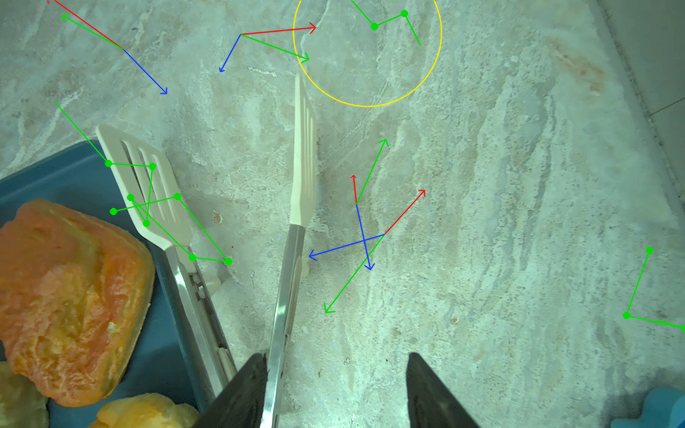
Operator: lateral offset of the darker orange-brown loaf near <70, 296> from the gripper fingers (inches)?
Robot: left by 6.6 in
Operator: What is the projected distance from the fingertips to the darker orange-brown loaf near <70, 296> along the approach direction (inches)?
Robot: 2.4 in
